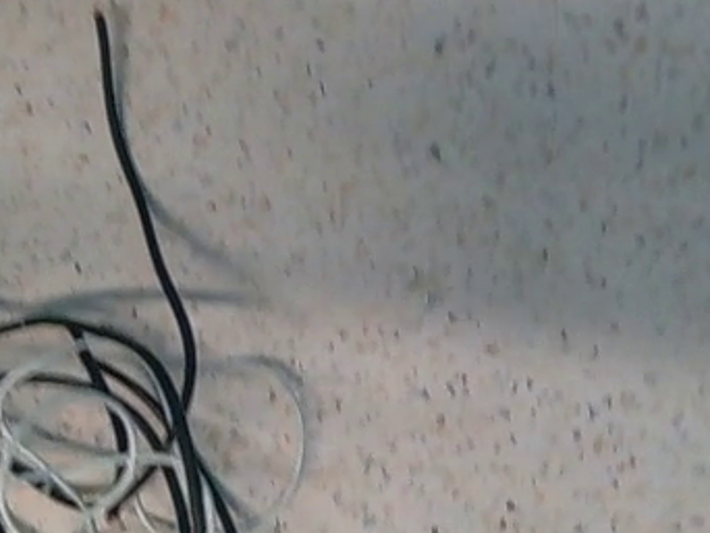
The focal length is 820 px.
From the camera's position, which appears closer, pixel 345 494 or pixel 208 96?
pixel 345 494

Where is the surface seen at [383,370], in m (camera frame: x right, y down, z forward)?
(0.007, 0.029, 0.230)

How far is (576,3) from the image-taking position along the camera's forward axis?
0.795 ft

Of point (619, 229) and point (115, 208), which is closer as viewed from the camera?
point (619, 229)

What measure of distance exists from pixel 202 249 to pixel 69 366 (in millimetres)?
55

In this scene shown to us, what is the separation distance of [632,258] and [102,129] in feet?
0.53

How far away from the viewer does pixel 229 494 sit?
228 mm

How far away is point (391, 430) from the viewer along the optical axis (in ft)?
0.74

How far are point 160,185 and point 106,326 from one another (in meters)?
0.05

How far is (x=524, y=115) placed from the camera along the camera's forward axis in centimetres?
23.8

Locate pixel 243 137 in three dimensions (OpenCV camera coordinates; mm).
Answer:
(-34, -39, 248)

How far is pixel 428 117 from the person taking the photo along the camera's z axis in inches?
9.51

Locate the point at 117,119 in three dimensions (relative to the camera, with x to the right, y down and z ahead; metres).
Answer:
(-0.075, -0.046, 0.254)

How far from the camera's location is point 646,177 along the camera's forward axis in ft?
0.76

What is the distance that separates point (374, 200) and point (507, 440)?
0.252 ft

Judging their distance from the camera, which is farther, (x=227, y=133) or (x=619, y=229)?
(x=227, y=133)

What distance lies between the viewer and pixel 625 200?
0.755ft

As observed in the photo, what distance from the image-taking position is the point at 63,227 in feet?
0.82

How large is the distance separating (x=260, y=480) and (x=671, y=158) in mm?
141

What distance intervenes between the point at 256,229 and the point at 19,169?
0.273 ft

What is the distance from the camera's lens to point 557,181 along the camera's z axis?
234 millimetres
